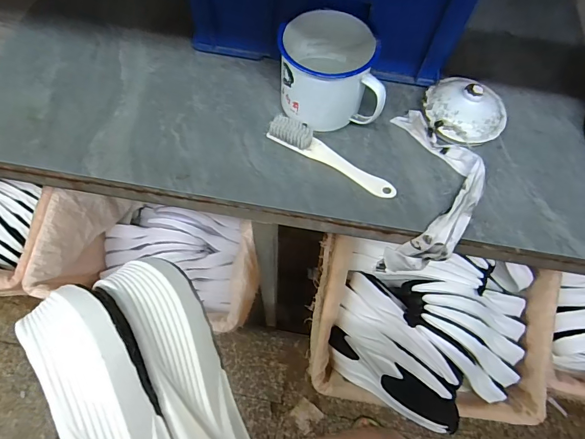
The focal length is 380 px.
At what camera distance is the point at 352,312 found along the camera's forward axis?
2.691 ft

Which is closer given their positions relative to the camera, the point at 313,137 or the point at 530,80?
the point at 313,137

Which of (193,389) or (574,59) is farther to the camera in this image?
(574,59)

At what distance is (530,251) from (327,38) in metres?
0.332

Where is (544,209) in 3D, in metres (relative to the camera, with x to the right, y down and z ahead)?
(0.284, -0.012, 0.432)

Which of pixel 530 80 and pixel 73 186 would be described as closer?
pixel 73 186

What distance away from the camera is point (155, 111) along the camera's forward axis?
47.2cm

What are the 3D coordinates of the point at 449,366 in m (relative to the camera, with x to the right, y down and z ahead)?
(0.290, 0.270, 0.708)

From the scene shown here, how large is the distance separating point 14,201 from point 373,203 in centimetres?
104.3

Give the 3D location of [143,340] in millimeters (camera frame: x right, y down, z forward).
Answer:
(-82, 66, 211)

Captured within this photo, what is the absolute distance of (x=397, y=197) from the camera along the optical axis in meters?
0.432

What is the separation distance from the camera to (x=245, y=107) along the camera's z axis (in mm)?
485

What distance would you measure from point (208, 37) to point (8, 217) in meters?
0.877

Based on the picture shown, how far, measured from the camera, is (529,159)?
471 millimetres

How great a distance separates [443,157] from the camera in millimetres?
459

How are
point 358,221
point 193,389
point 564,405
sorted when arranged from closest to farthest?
point 193,389
point 358,221
point 564,405

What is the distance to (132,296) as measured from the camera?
22.5 cm

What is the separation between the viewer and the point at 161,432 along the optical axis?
19.2cm

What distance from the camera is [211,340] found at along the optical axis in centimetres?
22.8

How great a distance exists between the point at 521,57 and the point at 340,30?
0.299 metres

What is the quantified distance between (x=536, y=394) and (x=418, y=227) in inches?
24.11

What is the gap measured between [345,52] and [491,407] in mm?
752

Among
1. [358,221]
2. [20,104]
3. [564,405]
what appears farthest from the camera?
[564,405]
